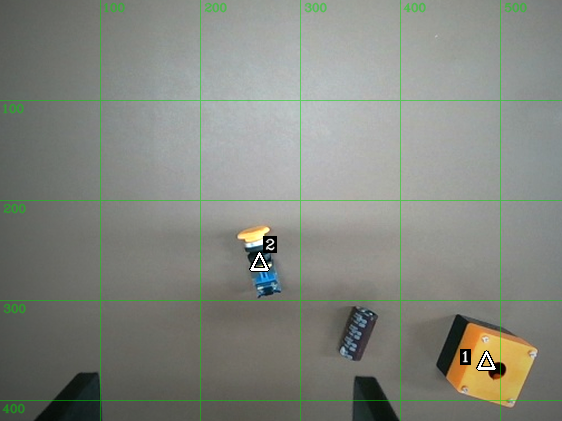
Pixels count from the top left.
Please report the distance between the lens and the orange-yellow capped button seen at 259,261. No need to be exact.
503 mm
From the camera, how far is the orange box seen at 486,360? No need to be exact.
498 mm
